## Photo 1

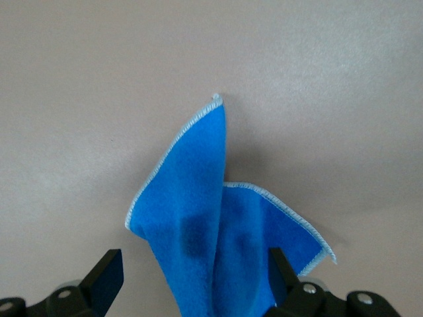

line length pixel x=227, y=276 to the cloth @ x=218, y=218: 4.1 centimeters.
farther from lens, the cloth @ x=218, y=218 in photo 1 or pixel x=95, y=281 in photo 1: The cloth @ x=218, y=218 in photo 1.
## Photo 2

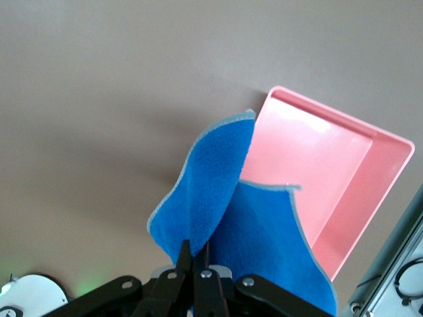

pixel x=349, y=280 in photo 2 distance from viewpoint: 56.1 centimeters.
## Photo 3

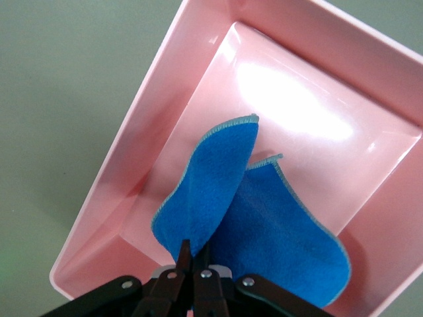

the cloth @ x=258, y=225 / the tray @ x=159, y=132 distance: 14.5 centimeters.
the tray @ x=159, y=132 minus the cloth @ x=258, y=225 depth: 9.0 centimeters.
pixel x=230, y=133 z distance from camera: 16.5 centimeters.
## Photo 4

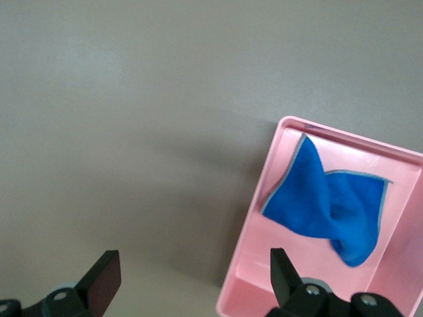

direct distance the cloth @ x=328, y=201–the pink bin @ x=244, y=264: 20.6 centimeters.
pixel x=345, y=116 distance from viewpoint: 41.8 centimeters.
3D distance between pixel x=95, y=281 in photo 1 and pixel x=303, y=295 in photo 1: 9.1 centimeters.
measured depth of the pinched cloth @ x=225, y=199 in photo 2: 14.7 centimeters.
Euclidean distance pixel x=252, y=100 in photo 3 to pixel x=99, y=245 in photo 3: 24.2 centimeters.
